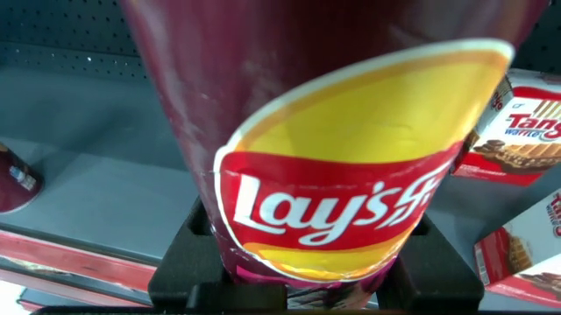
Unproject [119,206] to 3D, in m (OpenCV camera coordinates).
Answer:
(-0.190, 0.060, 0.340)

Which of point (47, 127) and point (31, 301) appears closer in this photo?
point (47, 127)

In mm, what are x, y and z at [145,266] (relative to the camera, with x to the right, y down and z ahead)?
(-141, 117, 301)

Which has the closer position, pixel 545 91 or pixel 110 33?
pixel 545 91

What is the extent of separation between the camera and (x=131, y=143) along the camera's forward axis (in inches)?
15.60

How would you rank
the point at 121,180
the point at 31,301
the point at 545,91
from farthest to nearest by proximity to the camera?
the point at 31,301 > the point at 121,180 > the point at 545,91

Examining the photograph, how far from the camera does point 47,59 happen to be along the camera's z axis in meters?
0.49

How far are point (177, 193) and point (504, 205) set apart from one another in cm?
38.3

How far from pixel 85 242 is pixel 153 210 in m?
0.08

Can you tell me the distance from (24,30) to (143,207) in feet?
1.26

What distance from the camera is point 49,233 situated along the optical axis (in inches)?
12.85

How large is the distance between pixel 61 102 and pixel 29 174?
0.15 m

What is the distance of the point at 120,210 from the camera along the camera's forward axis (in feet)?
1.10

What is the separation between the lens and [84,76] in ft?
1.60

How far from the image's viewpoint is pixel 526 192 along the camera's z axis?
336mm

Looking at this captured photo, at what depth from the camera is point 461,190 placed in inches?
13.36

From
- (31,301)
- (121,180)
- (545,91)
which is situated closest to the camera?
(545,91)

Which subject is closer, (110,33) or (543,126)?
(543,126)

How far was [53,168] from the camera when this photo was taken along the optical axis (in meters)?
0.38

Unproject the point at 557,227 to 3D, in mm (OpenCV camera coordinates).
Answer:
(198, 51, 202)

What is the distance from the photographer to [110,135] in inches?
16.09

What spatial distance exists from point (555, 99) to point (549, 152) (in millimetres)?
76

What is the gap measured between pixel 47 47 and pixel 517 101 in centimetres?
65.6
